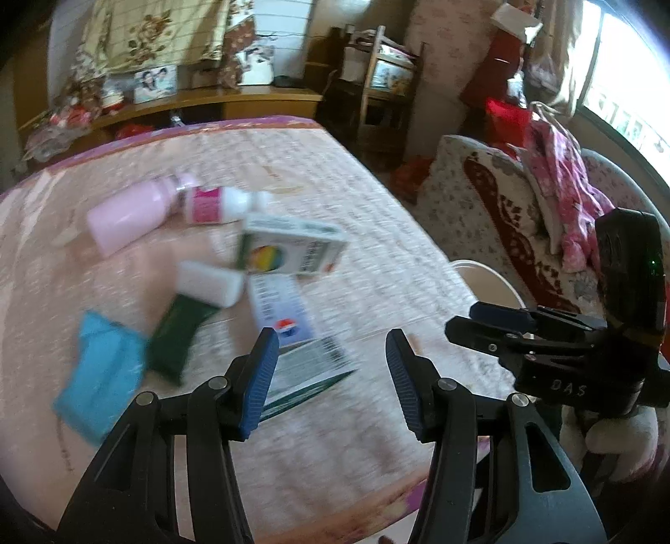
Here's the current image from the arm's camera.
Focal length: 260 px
- camera depth of the spot at <361, 88>: 47.6 in
- range the spot at <161, 114> to the spot at <166, 222>: 51.5 in
- the spot at <480, 358> → the spot at <134, 396> length: 14.9 in
- camera-to-spot at <480, 358> distance: 10.7 in
- deeper object, the spot at <132, 209> vs the spot at <134, 396>: the spot at <132, 209>
- the spot at <166, 222> z-depth: 12.4 in
- the spot at <387, 72> distance to camera: 46.0 in
- Euclidean the spot at <387, 72>–the spot at <132, 209>: 61.9 in
